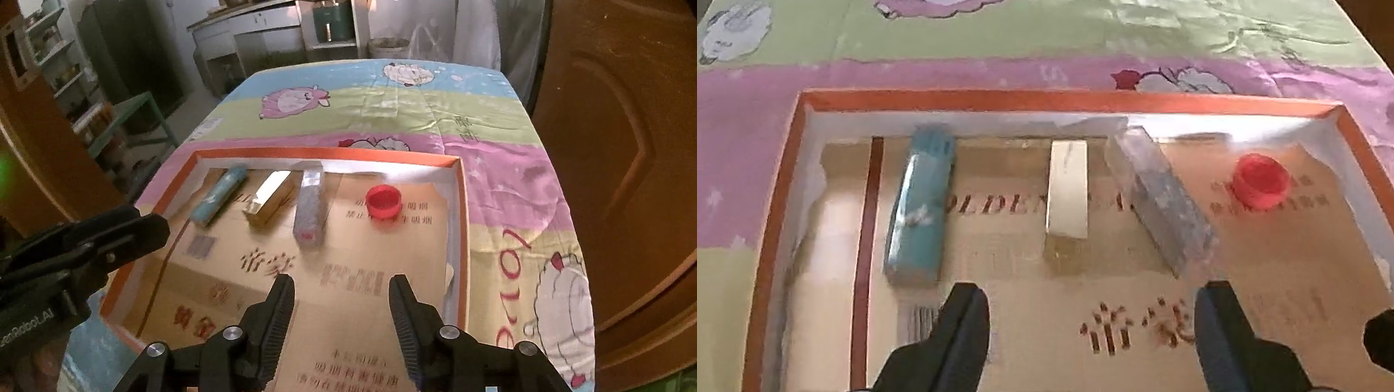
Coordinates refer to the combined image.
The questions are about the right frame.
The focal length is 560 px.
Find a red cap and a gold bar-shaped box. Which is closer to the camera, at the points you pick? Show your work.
Red cap: pixel (1262, 180), depth ≈ 27.9 cm
Gold bar-shaped box: pixel (1069, 197), depth ≈ 23.9 cm
Depths: 23.9 < 27.9
Answer: gold bar-shaped box
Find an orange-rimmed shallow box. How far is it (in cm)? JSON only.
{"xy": [780, 208], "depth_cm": 20.3}
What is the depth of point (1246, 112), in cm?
30.0
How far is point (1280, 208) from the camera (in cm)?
28.1
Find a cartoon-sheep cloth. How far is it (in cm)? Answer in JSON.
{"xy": [1173, 17], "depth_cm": 39.8}
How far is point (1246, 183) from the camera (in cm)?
27.8
